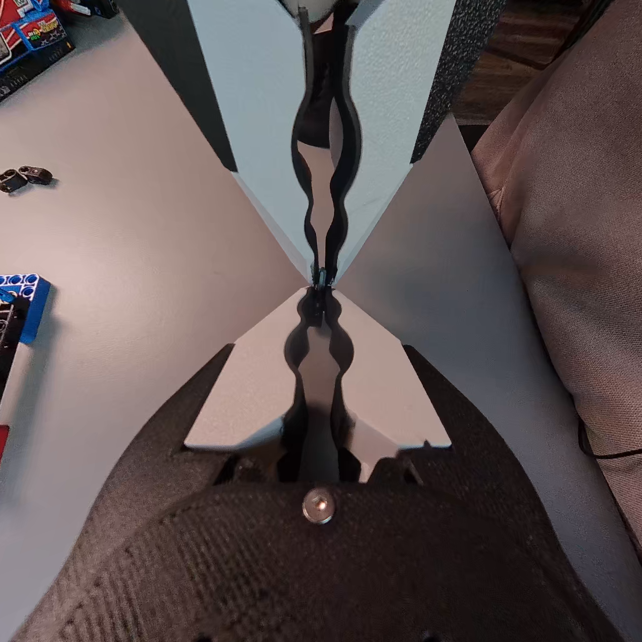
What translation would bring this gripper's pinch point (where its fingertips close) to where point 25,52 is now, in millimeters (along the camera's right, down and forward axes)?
(-245, -208, 70)

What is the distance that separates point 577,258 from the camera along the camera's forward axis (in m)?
0.15

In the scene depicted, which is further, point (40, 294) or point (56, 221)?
point (56, 221)

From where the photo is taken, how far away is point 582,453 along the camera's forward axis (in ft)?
0.49

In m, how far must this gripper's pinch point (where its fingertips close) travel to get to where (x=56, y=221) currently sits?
0.18

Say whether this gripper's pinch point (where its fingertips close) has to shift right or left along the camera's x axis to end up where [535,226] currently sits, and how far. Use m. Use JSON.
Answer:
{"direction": "right", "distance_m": 0.137}

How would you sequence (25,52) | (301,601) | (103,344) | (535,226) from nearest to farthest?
(301,601)
(103,344)
(535,226)
(25,52)

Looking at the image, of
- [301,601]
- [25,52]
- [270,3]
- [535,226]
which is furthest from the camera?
[25,52]

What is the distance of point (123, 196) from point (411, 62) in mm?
201

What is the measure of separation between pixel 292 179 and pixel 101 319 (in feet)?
0.46

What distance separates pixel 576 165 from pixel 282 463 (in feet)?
0.75

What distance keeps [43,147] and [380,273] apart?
0.864ft

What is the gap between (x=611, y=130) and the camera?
136 millimetres

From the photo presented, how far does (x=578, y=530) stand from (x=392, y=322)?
13.8 centimetres

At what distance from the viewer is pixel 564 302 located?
0.495 feet

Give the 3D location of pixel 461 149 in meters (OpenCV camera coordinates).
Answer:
(0.125, -0.152, 0.240)

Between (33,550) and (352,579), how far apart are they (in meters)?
0.16

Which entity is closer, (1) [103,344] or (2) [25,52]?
(1) [103,344]

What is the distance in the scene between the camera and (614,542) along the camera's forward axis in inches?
5.29

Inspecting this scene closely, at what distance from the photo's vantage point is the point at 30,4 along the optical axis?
216mm

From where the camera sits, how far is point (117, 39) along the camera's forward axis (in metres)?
0.26

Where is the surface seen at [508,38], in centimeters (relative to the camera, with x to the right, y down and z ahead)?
(125.5, -189.2, 180.3)

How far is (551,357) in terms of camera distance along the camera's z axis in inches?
6.31

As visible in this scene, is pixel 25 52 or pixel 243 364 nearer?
pixel 243 364

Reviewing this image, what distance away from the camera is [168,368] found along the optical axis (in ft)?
0.48

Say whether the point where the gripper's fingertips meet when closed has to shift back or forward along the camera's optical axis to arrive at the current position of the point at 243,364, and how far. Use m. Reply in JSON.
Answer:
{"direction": "back", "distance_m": 0.065}

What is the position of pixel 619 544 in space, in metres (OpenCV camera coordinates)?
(0.149, 0.111, 0.134)
